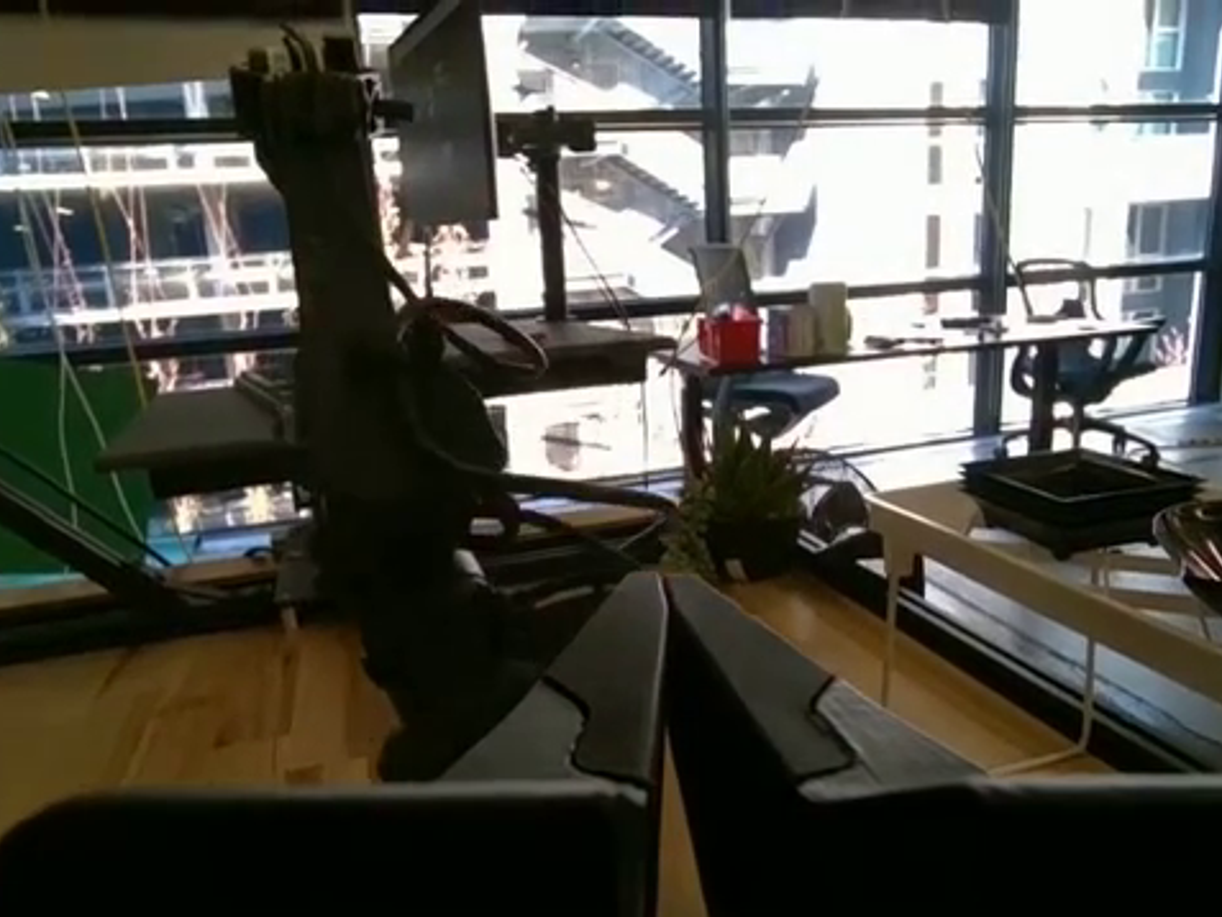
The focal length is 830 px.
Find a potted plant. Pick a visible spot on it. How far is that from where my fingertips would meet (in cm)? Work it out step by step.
Where the fingertips would meet: at (670, 601), depth ≈ 10.9 cm
Potted plant: at (733, 539), depth ≈ 67.3 cm
Ahead = object depth - fingertip depth = 67.3 - 10.9 = 56.4 cm
Right of the fingertips ≈ 10.6 cm
Down from the fingertips ≈ 4.5 cm
Total distance = √(ahead² + right² + down²) = √(56.4² + 10.6² + 4.5²) = 57.6 cm
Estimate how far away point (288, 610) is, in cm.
65.3
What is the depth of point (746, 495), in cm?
66.2
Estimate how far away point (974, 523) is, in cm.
34.1
